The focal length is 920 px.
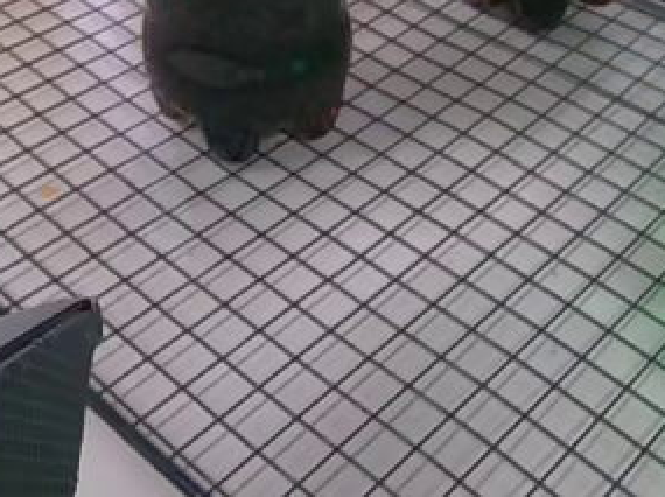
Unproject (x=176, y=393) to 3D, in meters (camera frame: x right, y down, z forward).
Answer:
(-0.037, 0.034, 0.217)

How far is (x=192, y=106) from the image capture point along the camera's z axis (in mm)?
267

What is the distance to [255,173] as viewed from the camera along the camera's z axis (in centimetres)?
27.5

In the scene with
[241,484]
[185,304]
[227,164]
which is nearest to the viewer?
[241,484]

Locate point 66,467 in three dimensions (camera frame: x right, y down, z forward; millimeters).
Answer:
(-26, 21, 89)

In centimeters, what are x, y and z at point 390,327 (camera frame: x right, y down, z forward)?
(1.5, 2.0, 23.4)

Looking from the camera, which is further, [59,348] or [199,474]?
[199,474]

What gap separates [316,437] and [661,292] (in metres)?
0.10

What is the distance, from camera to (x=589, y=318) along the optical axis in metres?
0.24

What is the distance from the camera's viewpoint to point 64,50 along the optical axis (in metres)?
0.32

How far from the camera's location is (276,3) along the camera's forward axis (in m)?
0.24

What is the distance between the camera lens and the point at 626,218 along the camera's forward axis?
267mm

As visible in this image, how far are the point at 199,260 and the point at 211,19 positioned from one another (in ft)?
0.21

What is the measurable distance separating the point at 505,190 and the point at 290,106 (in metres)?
0.07

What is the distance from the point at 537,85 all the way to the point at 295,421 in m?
0.15

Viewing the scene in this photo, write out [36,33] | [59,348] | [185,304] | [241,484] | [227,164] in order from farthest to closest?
1. [36,33]
2. [227,164]
3. [185,304]
4. [241,484]
5. [59,348]

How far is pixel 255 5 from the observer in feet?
0.80

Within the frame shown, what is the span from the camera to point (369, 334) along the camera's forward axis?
23.3 cm

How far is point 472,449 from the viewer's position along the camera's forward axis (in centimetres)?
21.1

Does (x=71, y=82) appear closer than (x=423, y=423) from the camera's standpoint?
No

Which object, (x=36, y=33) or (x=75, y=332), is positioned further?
(x=36, y=33)

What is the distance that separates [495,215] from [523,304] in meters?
0.03
